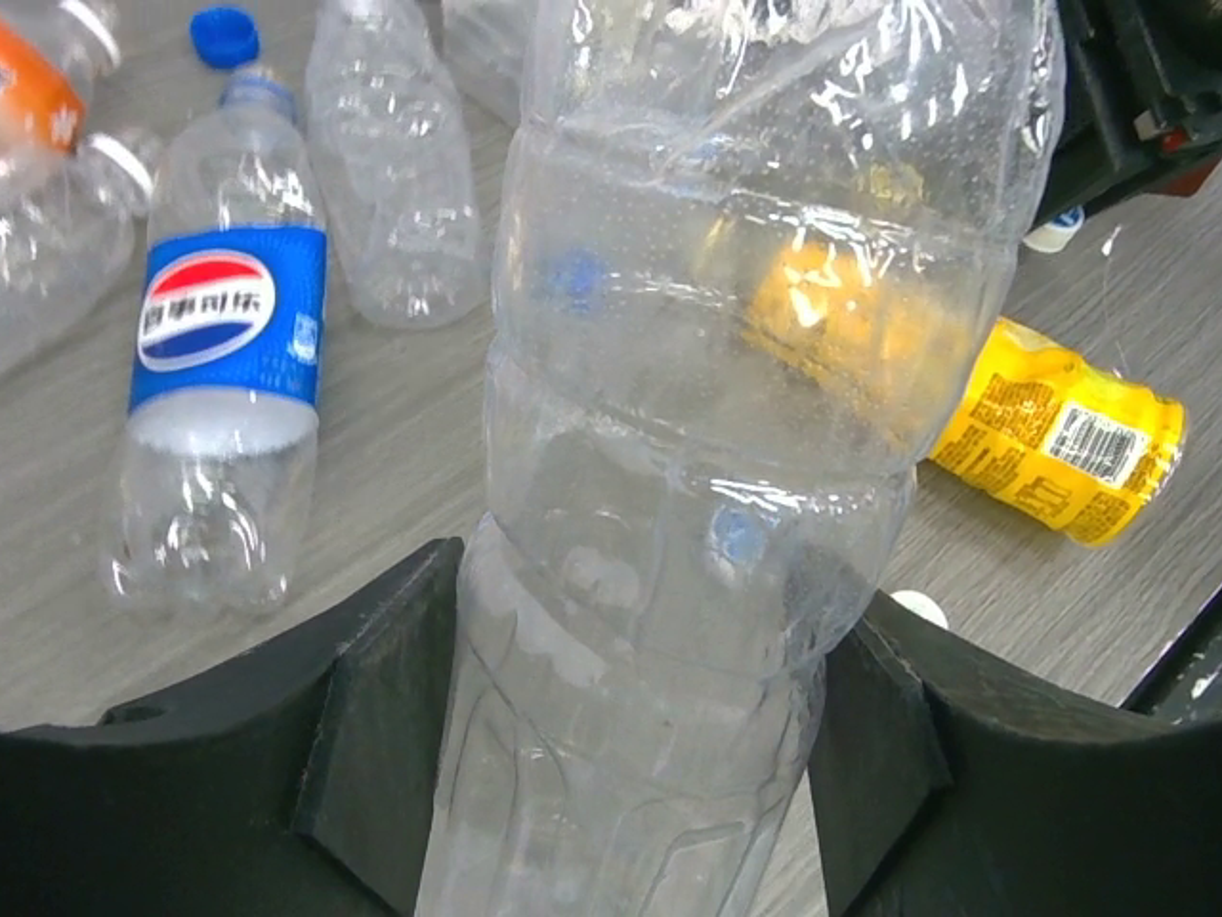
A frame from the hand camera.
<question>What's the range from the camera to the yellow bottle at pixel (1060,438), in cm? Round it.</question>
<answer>It's 31 cm away.</answer>
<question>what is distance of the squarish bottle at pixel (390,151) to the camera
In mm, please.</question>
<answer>Depth: 331 mm.</answer>
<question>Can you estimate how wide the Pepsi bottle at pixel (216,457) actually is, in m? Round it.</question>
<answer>That'd be about 0.06 m.</answer>
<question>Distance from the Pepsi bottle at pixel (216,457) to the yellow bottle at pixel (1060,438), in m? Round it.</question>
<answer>Best guess: 0.30 m.</answer>
